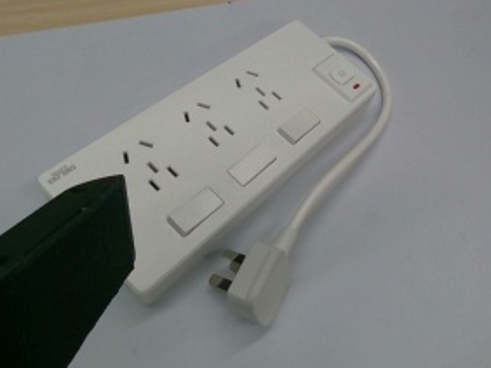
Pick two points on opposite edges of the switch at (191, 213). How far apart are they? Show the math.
True span ~ 2.8 cm
Opposite edges: (174, 228), (214, 194)
Apparent span = sqrt((214 - 174)**2 + (228 - 194)**2) = 52 px
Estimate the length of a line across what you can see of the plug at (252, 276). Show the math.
True span ~ 3.5 cm
Opposite edges: (236, 309), (268, 245)
Apparent span = sqrt((268 - 236)**2 + (309 - 245)**2) = 72 px
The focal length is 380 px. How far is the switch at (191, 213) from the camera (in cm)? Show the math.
Distance from the camera = focal length * true span / apparent span = 380 * 2.8 / 52 = 20.5 cm
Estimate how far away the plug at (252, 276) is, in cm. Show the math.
Distance from the camera = focal length * true span / apparent span = 380 * 3.5 / 72 = 18.5 cm
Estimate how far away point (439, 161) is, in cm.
28.8
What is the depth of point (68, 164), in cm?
20.0
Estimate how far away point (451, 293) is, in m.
0.24
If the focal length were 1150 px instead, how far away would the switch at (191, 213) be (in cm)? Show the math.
Distance from the camera = focal length * true span / apparent span = 1150 * 2.8 / 52 = 61.9 cm
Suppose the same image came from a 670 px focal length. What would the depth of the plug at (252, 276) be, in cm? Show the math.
Distance from the camera = focal length * true span / apparent span = 670 * 3.5 / 72 = 32.6 cm
